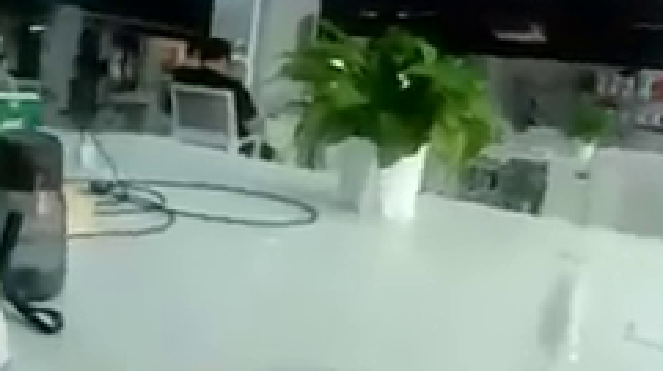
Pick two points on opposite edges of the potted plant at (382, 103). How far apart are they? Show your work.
Real size ≈ 26.6 cm
Edges: (316, 37), (429, 150)
Apparent size = √((429 - 316)² + (150 - 37)²) = 160 px
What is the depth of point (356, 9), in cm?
545.4
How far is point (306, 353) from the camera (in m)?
0.414
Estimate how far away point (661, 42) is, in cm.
473.1
